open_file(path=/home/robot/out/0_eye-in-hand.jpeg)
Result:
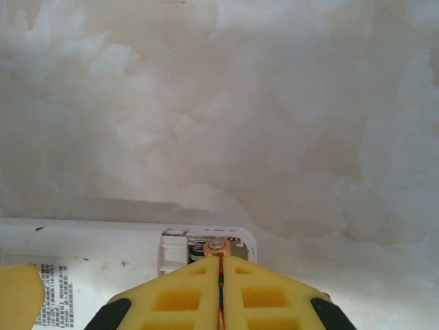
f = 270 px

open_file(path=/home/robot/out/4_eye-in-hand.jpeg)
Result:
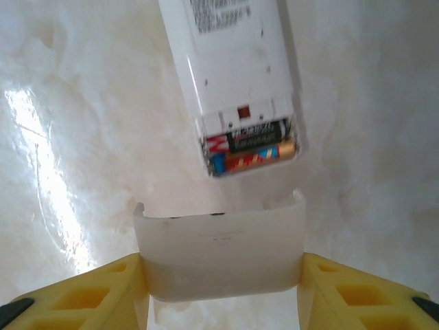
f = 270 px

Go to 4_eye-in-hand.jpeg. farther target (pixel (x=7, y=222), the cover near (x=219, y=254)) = pixel (x=7, y=222)
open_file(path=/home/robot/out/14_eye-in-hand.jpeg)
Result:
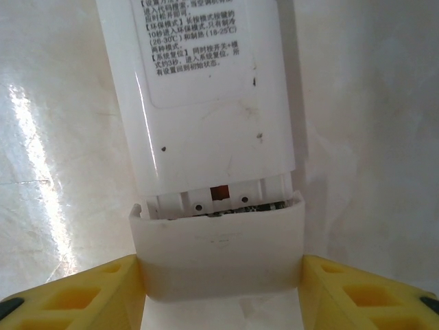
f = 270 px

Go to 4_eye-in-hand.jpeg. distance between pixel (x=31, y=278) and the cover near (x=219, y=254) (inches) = 5.2
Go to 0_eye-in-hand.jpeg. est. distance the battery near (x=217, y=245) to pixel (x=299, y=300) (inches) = 1.7
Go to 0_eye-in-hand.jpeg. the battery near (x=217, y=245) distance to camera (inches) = 4.0
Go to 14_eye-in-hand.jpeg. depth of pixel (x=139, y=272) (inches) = 3.4
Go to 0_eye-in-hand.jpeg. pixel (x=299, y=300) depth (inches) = 2.5
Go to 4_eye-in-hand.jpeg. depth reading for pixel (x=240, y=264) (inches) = 3.4
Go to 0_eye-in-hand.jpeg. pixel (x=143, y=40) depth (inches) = 4.6
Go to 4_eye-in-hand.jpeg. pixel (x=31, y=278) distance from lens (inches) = 6.0
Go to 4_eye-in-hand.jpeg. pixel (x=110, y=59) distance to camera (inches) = 5.3
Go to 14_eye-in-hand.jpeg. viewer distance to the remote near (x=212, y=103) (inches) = 3.2
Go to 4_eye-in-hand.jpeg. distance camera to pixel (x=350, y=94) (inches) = 5.9
